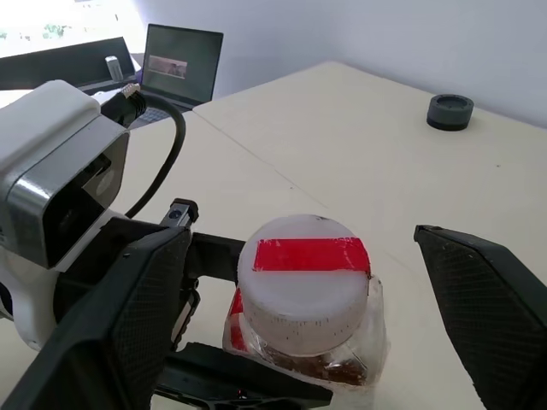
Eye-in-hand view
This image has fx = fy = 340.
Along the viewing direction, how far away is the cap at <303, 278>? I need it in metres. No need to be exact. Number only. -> 0.10
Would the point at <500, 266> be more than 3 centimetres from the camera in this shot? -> Yes
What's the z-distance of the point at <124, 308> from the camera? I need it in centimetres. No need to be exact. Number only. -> 6
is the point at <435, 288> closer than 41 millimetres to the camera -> No
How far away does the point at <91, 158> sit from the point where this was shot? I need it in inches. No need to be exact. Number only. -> 4
